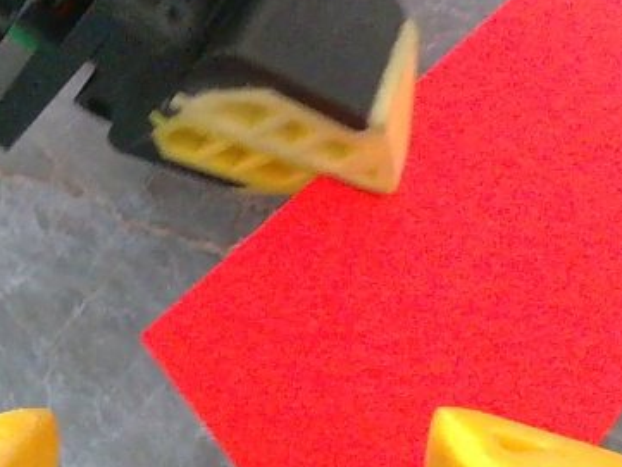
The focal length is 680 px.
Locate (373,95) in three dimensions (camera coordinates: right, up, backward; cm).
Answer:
(1.2, 2.8, -13.7)

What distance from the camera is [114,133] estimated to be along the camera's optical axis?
5.72 inches

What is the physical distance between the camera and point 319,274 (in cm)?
15.4

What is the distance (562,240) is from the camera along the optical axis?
0.182m

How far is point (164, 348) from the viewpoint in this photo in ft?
0.451

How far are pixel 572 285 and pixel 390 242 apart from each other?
5.1 centimetres

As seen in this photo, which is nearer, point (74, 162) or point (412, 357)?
point (412, 357)

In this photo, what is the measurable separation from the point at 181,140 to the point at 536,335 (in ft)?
0.320

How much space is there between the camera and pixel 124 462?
0.567 feet

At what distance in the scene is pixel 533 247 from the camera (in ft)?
0.583

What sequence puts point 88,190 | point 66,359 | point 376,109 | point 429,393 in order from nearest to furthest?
point 376,109 < point 429,393 < point 66,359 < point 88,190

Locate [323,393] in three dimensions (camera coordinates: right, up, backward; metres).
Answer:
(0.002, -0.034, -0.148)

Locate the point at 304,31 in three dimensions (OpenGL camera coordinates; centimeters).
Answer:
(-0.1, 3.8, -12.7)

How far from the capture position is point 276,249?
152mm

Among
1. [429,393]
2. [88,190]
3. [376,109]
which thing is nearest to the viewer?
[376,109]

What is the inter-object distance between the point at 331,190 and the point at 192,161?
3.4 centimetres

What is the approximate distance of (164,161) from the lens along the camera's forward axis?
0.155 m

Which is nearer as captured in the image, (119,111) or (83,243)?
(119,111)

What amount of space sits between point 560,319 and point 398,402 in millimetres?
50

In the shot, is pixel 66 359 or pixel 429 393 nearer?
pixel 429 393

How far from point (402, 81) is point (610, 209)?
7.9cm

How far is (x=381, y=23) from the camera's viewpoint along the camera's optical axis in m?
0.143

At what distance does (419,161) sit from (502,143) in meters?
0.027
